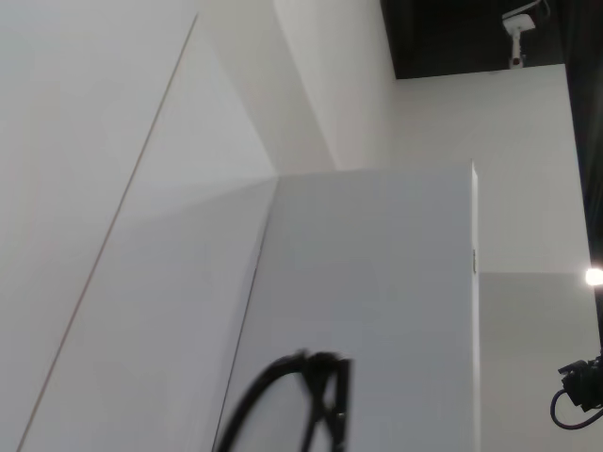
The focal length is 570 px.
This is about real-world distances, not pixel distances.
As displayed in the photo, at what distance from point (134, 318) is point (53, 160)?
8.85 inches

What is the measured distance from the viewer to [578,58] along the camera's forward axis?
337.4 cm

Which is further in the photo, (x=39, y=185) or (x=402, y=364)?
(x=402, y=364)

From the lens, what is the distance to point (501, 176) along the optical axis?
231.4cm

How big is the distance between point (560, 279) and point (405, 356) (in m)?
1.353

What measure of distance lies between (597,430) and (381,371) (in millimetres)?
1225

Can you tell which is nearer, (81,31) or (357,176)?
(81,31)

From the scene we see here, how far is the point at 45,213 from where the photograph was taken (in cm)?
58.4

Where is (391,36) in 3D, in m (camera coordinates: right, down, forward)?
(0.441, -0.884, 2.647)

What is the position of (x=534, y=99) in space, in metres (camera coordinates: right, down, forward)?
(1.019, -0.552, 2.465)

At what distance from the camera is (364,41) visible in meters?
2.140

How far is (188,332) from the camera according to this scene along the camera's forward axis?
2.766ft

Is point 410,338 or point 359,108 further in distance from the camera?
point 359,108

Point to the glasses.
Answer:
[320,373]

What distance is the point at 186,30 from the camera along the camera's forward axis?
865 millimetres

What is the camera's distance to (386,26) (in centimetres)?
259.1

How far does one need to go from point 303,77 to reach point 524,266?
1.158 m

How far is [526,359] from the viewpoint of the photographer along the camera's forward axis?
1933mm
